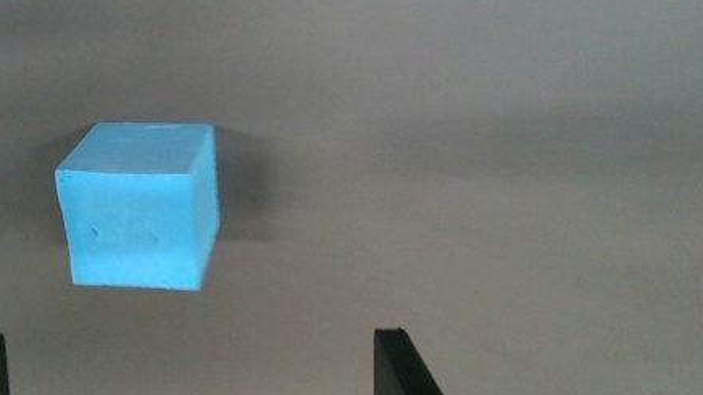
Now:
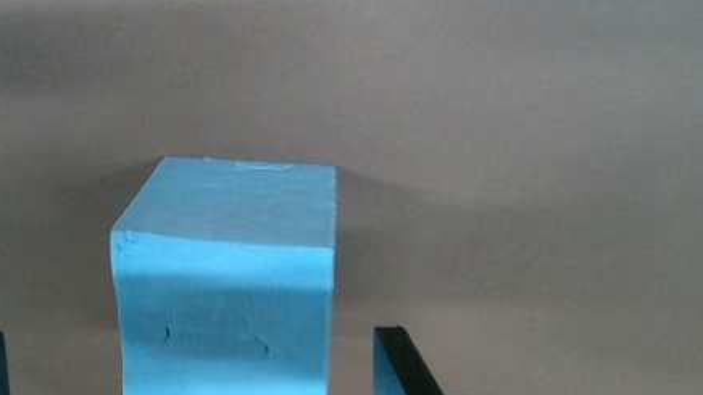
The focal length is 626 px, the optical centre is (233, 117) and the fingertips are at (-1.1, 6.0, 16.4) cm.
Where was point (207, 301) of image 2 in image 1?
[120, 212]
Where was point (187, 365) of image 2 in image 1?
[108, 252]
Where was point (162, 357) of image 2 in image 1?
[92, 248]
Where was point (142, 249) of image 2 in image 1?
[76, 180]
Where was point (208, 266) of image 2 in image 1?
[120, 190]
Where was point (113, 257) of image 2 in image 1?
[58, 186]
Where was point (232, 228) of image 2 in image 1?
[135, 165]
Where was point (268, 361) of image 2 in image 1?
[160, 248]
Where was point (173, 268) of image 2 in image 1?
[97, 192]
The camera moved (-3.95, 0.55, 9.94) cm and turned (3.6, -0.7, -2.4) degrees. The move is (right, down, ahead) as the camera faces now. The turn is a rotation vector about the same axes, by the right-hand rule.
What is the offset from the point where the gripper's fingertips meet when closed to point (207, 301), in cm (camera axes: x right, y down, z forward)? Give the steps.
Same point in image 1: (120, 212)
Lens distortion: small
Without the rotation = (120, 212) rotated by (-3.6, 0.7, 2.4) degrees = (122, 248)
Parallax in x = 122 − 207 = -85 px
Pixels from centre = 122 − 233 = -111 px
Depth = (focal length × move right − pixels from centre × move ahead) / parallax = (626 × (-3.95) − (-111) × 9.94) / (-85) = (-2472.7 − (-1103.34)) / (-85) = -1369.36 / (-85) = 16.1 cm
Right of the camera = (x − centre x) × depth / focal length = (207 − 233) × 16.1 / 626 = -0.7 cm
Down from the camera = (y − centre y) × depth / focal length = (301 − 117) × 16.1 / 626 = 4.7 cm
From the fingertips = (right, down, depth) − fingertips = (-0.7, 4.7, 16.1) − (-1.1, 6.0, 16.4) = (0.4, -1.3, -0.3) cm
Would the fingertips close on that exact spot? maybe
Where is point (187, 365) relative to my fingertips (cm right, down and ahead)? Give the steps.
Same point in image 1: (108, 252)
Lens distortion: small
Without the rotation = (108, 252) rotated by (-3.6, 0.7, 2.4) degrees = (108, 288)
Parallax in x = 108 − 187 = -79 px
Pixels from centre = 108 − 233 = -125 px
Depth = (focal length × move right − pixels from centre × move ahead) / parallax = (626 × (-3.95) − (-125) × 9.94) / (-79) = (-2472.7 − (-1242.5)) / (-79) = -1230.2 / (-79) = 15.6 cm
Right of the camera = (x − centre x) × depth / focal length = (187 − 233) × 15.6 / 626 = -1.1 cm
Down from the camera = (y − centre y) × depth / focal length = (365 − 117) × 15.6 / 626 = 6.2 cm
From the fingertips = (right, down, depth) − fingertips = (-1.1, 6.2, 15.6) − (-1.1, 6.0, 16.4) = (0.0, 0.2, -0.8) cm
Would the fingertips close on that exact spot? yes
